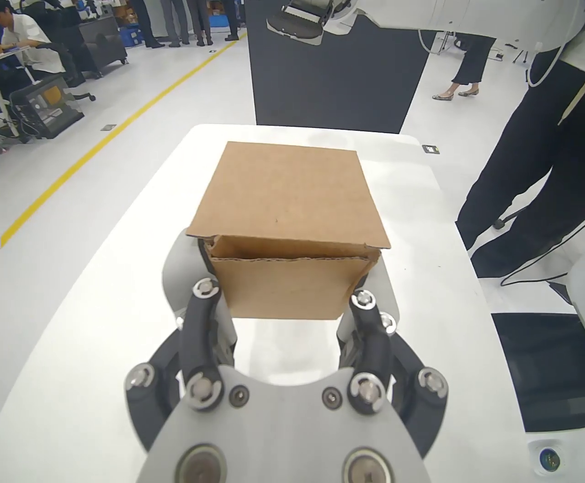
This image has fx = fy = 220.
> From the carton at pixel x=289, y=201, how far is pixel x=123, y=91?
Straight line: 3.80m.
> Please tell me the depth of pixel x=118, y=45 as seen from the camera.
3.19m from the camera.
> What's nearer the camera in this picture, pixel x=137, y=28 or the carton at pixel x=289, y=201?
Going with the carton at pixel x=289, y=201.
> what is distance of pixel x=115, y=104 to the camera
Approximately 2.38m.
> Between pixel x=93, y=45 and pixel x=115, y=104, what's the distance?
Roughly 1.54m in a straight line.
